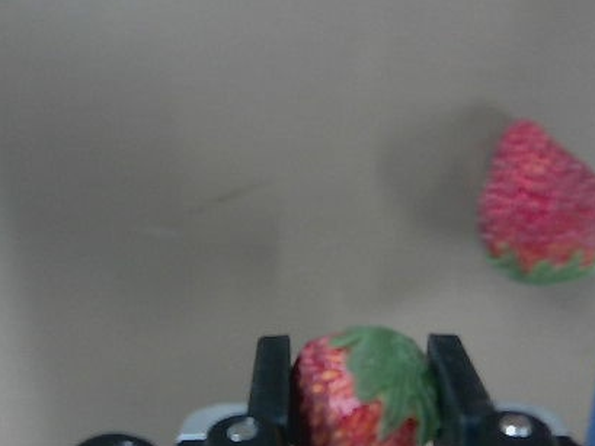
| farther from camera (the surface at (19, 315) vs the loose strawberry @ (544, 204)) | surface at (19, 315) |
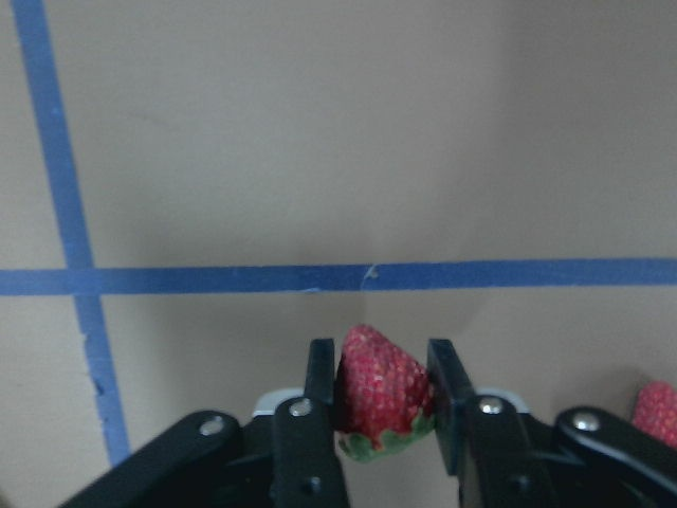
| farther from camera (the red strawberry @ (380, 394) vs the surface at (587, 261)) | surface at (587, 261) |
